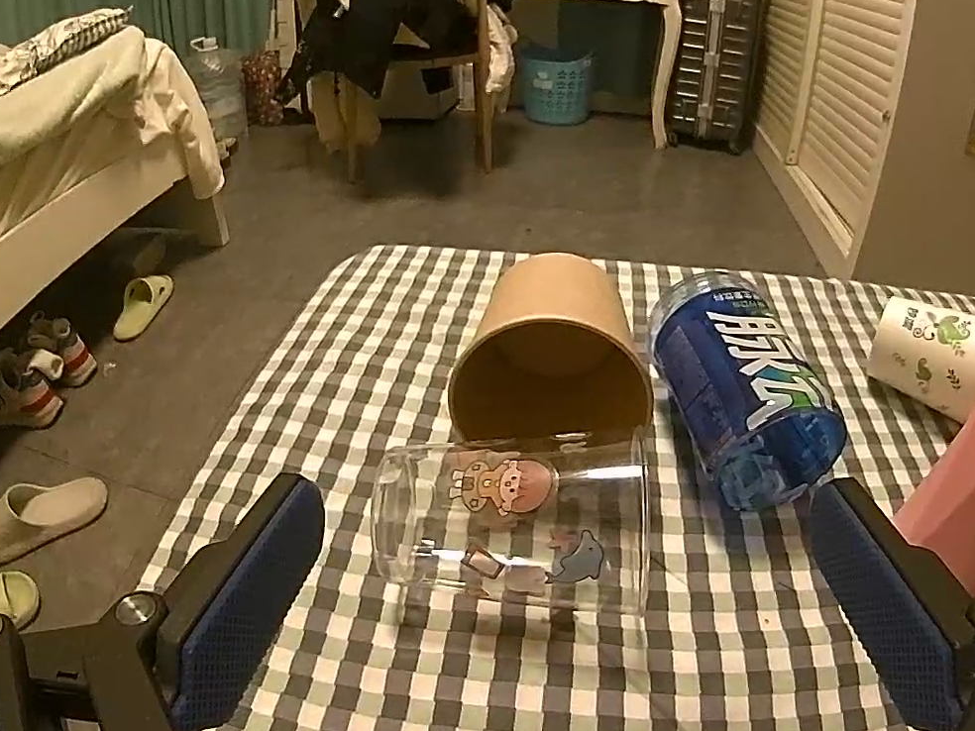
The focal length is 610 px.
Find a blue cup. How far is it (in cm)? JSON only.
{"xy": [747, 390], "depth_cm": 24.6}
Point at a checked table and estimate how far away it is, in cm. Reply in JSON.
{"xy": [589, 712], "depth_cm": 18.1}
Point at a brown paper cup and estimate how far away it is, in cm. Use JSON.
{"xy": [554, 360], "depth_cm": 31.0}
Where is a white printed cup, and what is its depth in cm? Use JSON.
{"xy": [940, 350], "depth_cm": 30.4}
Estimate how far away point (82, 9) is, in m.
2.080
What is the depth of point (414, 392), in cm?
32.3
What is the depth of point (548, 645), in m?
0.206
